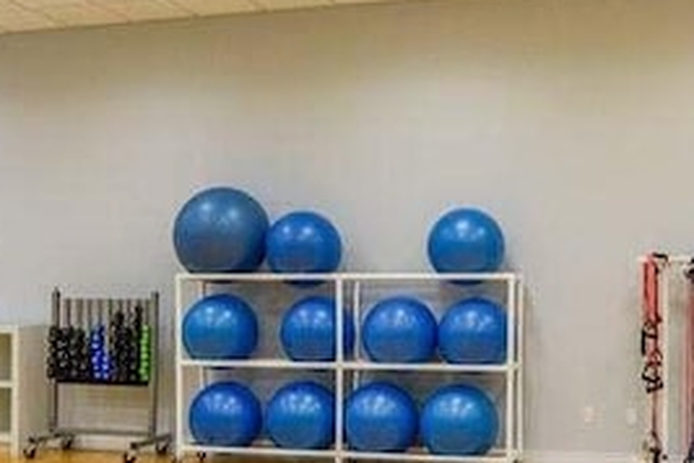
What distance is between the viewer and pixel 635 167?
707 centimetres

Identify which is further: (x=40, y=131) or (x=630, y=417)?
(x=40, y=131)

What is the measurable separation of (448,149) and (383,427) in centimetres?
219

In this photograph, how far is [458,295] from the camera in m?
7.39

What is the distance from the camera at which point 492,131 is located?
24.4 feet

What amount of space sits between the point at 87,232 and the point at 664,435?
503 centimetres

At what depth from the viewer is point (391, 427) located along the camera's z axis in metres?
6.82

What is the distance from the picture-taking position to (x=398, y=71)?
772 centimetres

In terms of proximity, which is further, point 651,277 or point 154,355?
point 154,355

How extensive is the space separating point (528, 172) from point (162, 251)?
3.15m

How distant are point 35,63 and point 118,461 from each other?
3.54 metres

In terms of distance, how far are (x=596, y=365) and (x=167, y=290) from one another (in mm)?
3575

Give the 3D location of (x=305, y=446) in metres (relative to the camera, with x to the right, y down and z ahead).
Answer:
(-0.29, 1.55, 7.10)

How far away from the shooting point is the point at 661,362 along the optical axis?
6.64 meters

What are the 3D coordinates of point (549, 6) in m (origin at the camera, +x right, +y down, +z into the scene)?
(1.54, -1.69, 7.34)

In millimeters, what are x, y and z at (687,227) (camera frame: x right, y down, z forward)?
(2471, -28, 6924)

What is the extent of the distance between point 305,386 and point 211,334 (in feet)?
2.56

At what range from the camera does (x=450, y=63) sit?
757 cm

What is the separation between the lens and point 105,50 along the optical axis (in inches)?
341

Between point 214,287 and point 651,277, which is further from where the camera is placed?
point 214,287

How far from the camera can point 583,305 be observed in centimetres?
710
